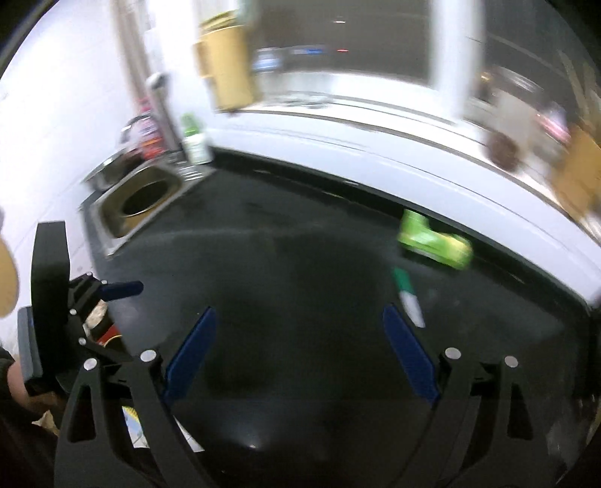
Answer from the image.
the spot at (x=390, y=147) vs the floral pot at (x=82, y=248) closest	Not in frame.
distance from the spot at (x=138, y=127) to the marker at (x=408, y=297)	113.0cm.
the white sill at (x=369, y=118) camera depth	36.3cm.
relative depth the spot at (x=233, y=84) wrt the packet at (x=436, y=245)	10.3cm.
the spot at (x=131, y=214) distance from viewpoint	61.6cm.
